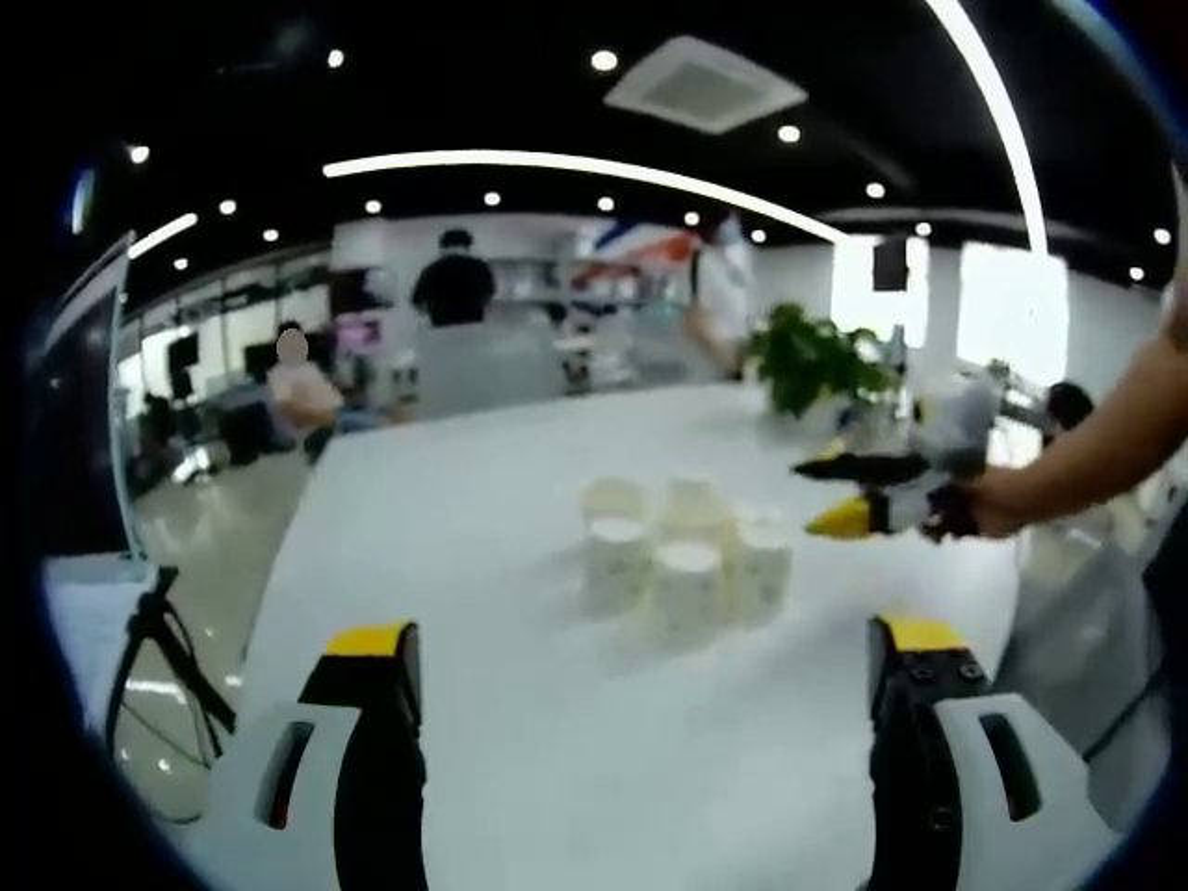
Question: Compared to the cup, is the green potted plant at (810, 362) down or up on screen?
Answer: up

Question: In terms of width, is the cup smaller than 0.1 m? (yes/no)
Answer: yes

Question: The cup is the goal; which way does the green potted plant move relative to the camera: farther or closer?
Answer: closer

